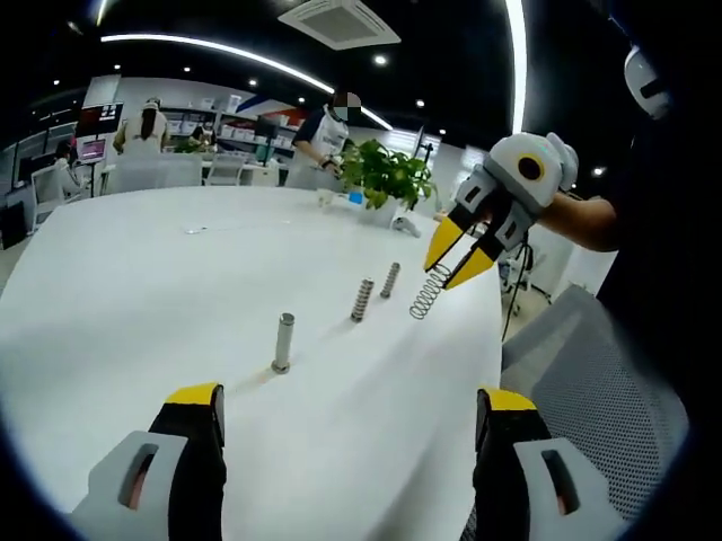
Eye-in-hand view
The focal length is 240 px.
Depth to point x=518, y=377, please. Somewhere near 286 mm.
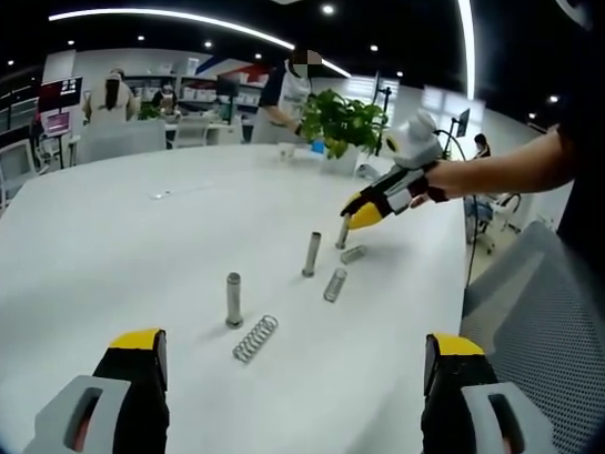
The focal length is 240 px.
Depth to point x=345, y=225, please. Somewhere near 354 mm.
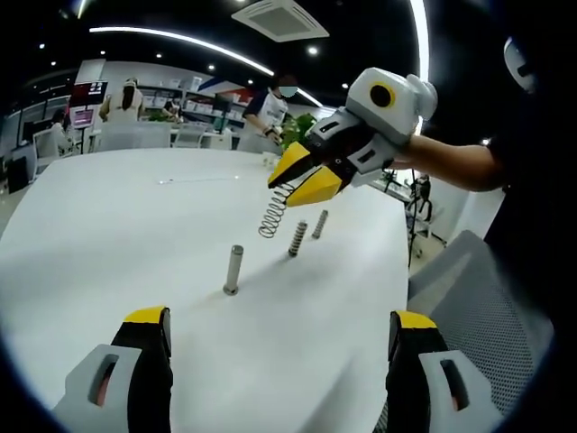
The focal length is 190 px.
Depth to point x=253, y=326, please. Somewhere near 164 mm.
